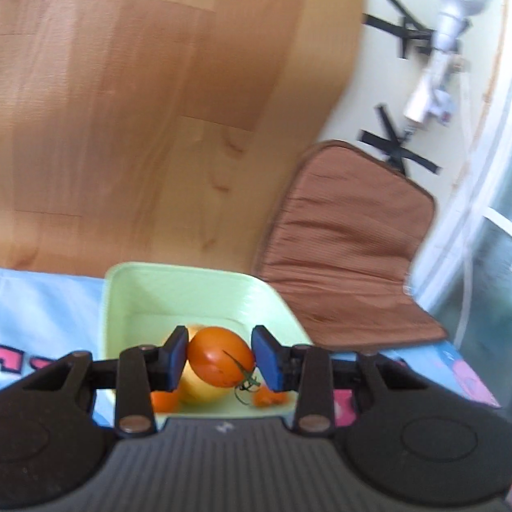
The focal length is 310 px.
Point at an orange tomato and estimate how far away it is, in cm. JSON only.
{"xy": [220, 356], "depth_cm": 13.6}
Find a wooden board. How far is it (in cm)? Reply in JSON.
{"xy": [95, 125], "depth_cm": 26.9}
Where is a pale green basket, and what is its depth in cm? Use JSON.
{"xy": [176, 292], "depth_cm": 30.7}
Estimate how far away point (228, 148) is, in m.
0.330
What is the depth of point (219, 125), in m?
0.308
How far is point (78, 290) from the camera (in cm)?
29.9
